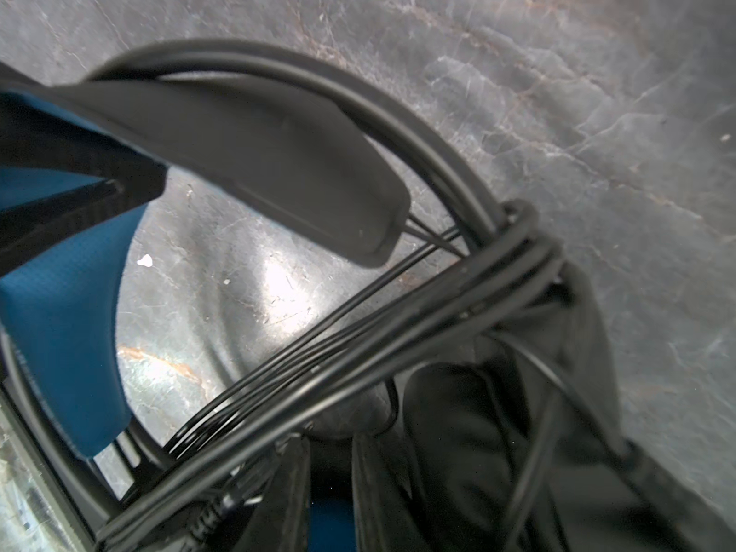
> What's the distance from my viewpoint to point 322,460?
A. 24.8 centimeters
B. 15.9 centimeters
B
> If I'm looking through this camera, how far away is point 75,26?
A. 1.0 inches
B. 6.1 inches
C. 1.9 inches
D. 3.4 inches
B
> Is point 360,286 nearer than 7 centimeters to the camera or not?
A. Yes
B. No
B
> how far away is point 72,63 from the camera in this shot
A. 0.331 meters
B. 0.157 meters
B
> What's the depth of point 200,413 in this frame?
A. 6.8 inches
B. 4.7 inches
A
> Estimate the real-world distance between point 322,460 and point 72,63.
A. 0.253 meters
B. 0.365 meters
A
